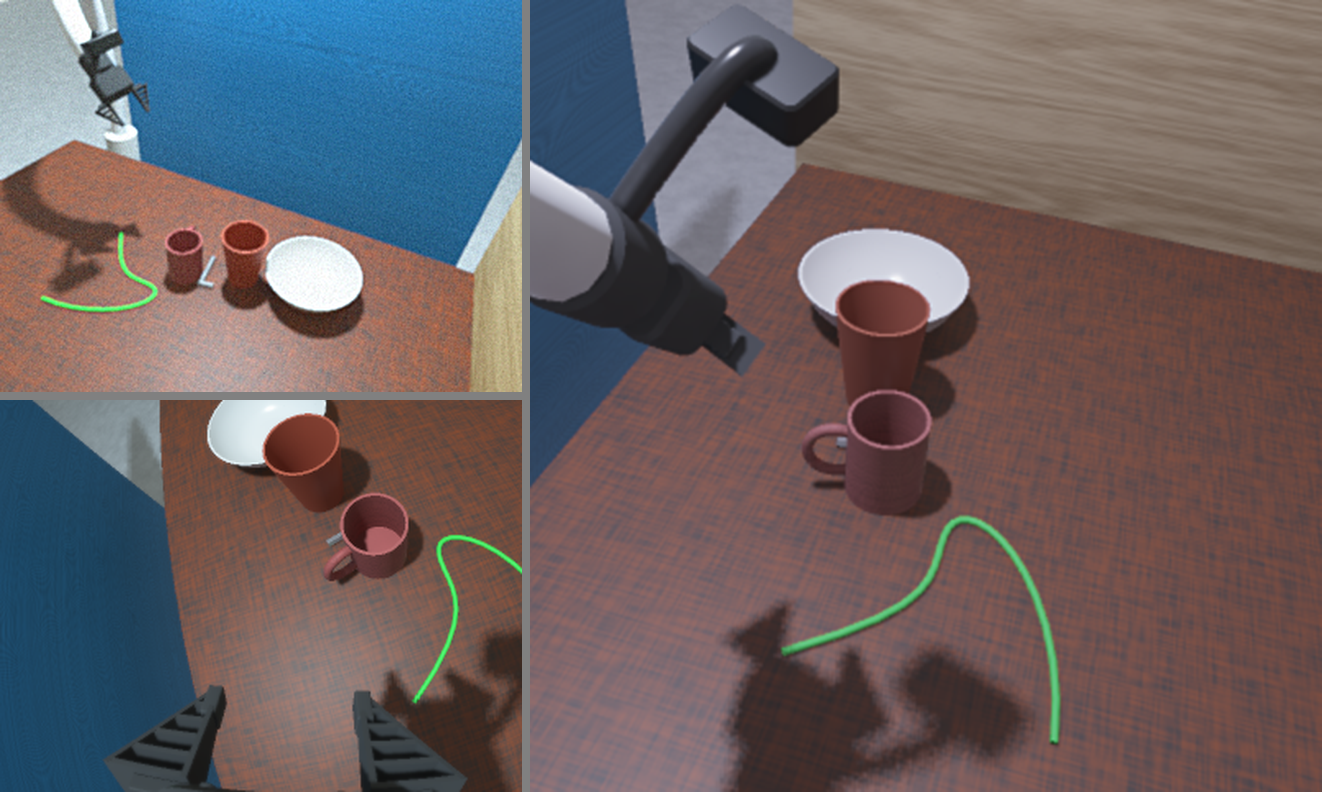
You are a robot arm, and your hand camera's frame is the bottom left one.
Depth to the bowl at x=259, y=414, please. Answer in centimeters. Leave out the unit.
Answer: 50.2
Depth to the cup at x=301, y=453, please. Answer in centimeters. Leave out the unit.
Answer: 40.3
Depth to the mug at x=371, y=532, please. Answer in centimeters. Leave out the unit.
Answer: 39.6
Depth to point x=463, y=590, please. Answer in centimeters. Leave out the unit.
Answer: 34.4
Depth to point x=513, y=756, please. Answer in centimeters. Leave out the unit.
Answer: 28.0
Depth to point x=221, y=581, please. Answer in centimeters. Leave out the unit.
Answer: 46.1
